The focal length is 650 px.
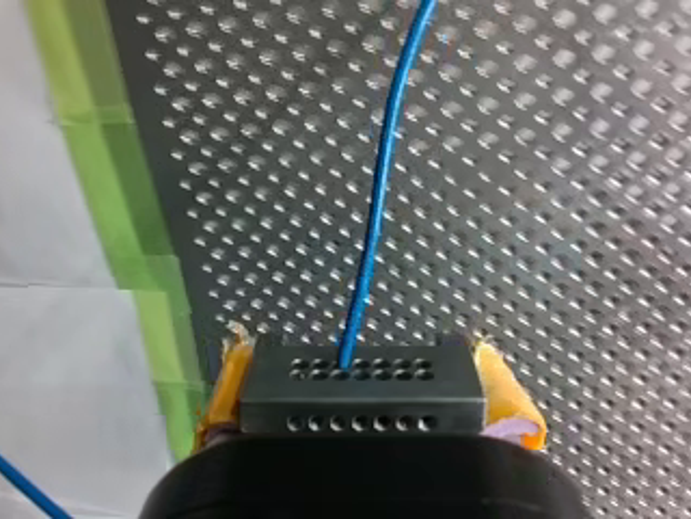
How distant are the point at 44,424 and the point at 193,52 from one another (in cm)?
35.8

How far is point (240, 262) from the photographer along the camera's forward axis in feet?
1.438

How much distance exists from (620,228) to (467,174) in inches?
3.75

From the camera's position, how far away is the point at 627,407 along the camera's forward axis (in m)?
0.436

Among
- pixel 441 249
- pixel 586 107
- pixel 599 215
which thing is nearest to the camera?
pixel 586 107

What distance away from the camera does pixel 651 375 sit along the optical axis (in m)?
0.423

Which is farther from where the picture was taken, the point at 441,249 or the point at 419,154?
the point at 441,249

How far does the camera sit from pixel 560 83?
1.158 feet

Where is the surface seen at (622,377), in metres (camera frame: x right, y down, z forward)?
(0.183, 0.078, 0.427)

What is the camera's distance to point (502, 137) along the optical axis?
371 mm

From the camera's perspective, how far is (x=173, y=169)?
1.367ft

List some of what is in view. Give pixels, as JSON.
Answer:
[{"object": "blue cable", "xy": [381, 184]}, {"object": "black connector block", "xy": [361, 407]}]

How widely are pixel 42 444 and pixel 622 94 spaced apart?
0.533m

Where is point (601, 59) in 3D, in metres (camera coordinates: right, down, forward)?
(0.135, -0.105, 0.346)

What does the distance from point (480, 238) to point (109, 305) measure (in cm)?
27.1

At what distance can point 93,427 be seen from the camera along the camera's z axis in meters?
0.543

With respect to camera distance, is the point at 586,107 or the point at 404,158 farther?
the point at 404,158

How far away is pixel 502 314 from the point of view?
42.2cm
